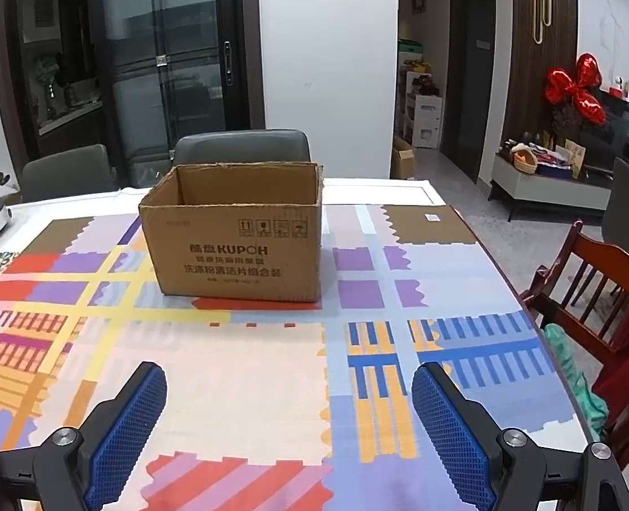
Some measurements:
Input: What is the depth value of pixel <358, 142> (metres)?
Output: 1.575 metres.
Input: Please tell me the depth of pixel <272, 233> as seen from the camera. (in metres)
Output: 0.414 metres.
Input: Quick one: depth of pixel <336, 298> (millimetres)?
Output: 491 millimetres.
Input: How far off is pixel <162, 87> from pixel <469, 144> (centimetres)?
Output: 272.3 centimetres.
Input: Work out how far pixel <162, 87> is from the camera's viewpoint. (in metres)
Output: 1.466 metres.
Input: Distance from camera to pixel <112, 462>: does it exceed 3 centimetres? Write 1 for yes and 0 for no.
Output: 1
